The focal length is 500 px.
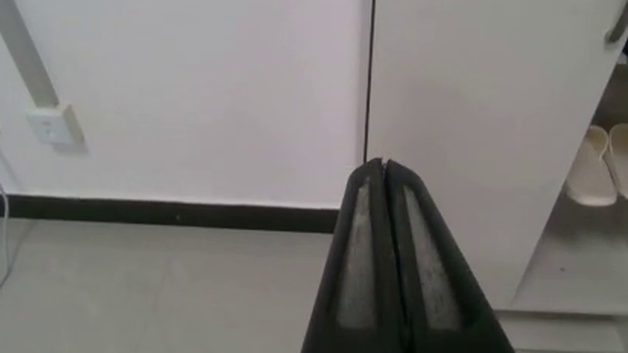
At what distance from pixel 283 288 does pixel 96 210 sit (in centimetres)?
48.6

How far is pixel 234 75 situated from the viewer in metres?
0.938

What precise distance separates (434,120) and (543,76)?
0.130 metres

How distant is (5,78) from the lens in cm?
99.8

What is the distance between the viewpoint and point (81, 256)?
1.157 metres

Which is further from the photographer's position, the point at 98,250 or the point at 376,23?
the point at 98,250

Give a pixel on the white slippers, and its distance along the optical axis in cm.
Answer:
[619,165], 77.2 cm

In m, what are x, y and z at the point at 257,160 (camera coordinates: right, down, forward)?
(-0.118, -0.032, 1.070)

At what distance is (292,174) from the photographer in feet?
3.555

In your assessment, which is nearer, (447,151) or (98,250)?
(447,151)

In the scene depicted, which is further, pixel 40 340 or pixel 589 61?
pixel 40 340

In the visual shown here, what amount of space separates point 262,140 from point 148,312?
43.0 cm

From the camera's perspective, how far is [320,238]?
1.161 m

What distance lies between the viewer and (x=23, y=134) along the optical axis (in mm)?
1086

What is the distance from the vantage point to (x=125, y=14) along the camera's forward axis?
2.906 feet

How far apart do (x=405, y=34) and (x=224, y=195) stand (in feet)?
2.329

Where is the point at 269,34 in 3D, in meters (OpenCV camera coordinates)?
(-0.075, -0.244, 0.879)

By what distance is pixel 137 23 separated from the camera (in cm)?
89.4
